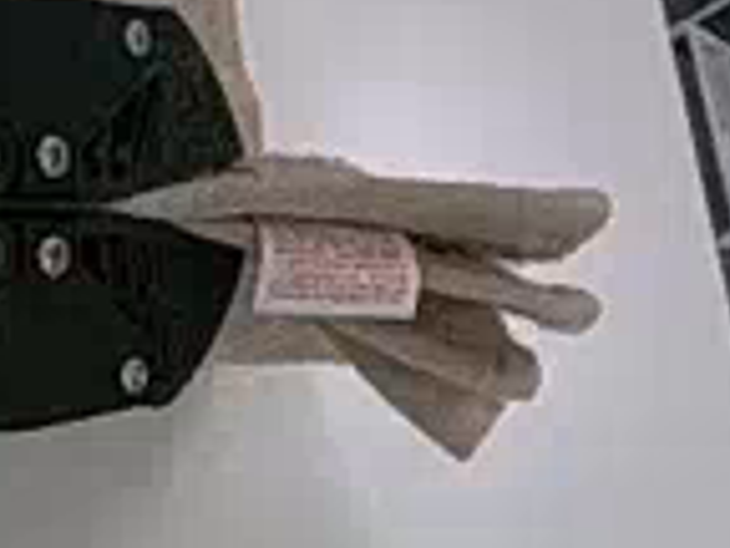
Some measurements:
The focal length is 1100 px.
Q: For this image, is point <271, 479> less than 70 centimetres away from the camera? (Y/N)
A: Y.
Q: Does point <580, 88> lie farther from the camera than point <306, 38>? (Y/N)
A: Y.
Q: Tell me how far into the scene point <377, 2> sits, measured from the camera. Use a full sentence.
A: Point <377, 2> appears at a camera distance of 48.3 centimetres.
